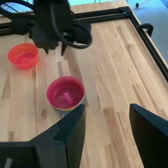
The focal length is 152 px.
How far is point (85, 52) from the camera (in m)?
0.681
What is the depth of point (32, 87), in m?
0.574
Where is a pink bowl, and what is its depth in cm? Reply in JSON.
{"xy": [65, 92], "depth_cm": 52.0}
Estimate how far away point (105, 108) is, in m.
0.533
